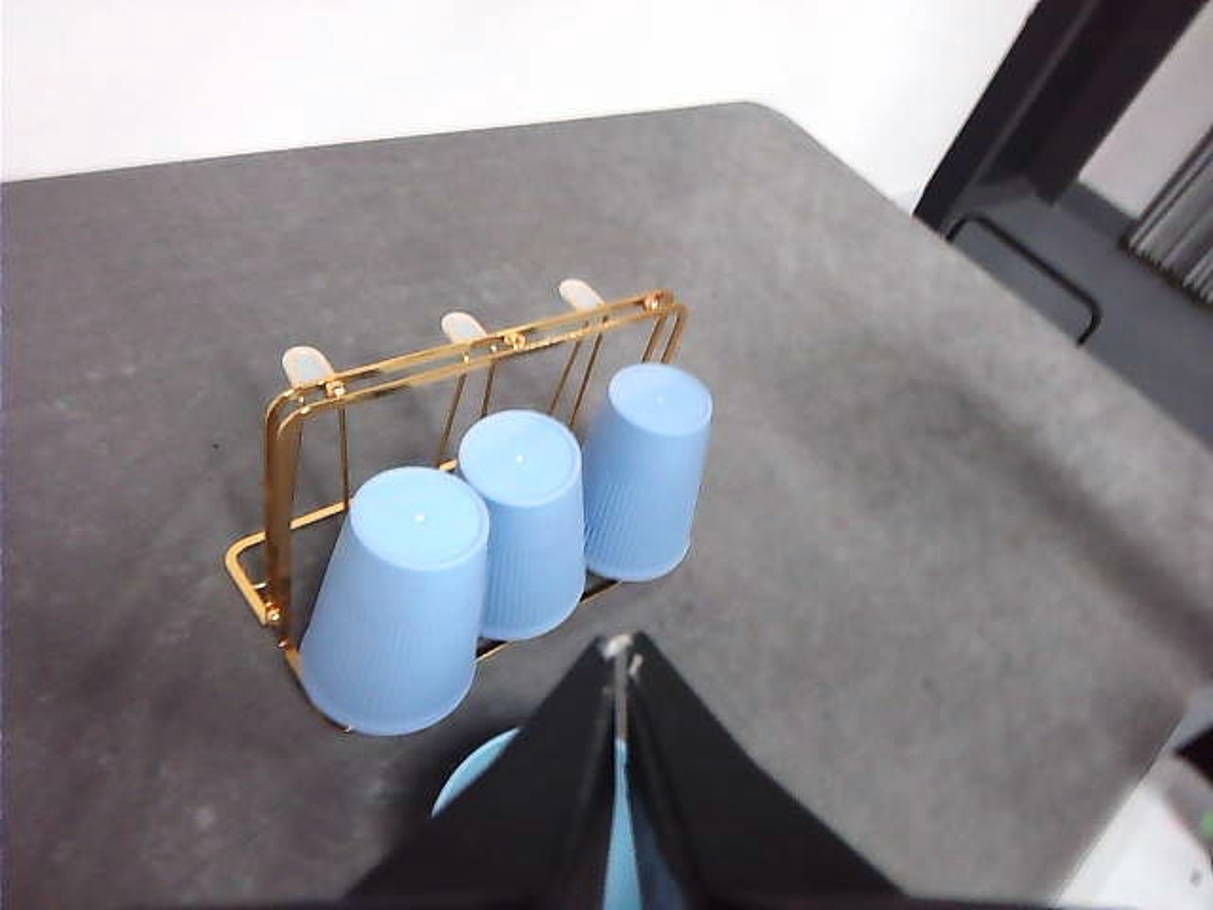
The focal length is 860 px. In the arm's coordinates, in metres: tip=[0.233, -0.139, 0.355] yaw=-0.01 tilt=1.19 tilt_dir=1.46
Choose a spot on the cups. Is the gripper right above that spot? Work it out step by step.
Cups: at (522, 518)
Spot straight below the gripper: below the image
Gap right in the image ≈ -0.001 m
Gap up in the image ≈ 0.198 m
Image right, in the arm's axes = (cos(yaw), sin(yaw)) = (cos(-0.01), sin(-0.01)) = (1.000, -0.010)
Image up, in the arm's axes = (-sin(yaw), cos(yaw)) = (0.010, 1.000)
Move = gap right × image right + gap up × image up = -0.001 × (1.000, -0.010) + 0.198 × (0.010, 1.000) = (0.001, 0.198) m
Target = tip + move = (0.233, -0.139) + (0.001, 0.198) = (0.234, 0.059) m
Distance to move = √(0.001² + 0.198²) = 0.198 m
Lined up (within 0.02 m)? 0.198 ≥ 0.02, so no
